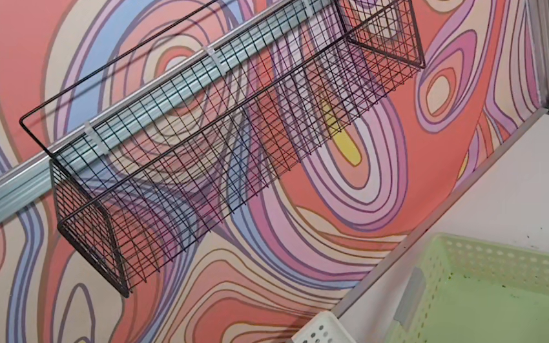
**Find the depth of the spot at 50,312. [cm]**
Depth: 58.3 cm.

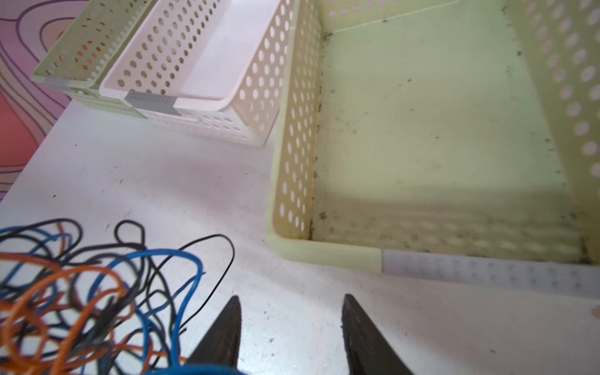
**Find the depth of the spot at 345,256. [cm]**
Depth: 10.7 cm.

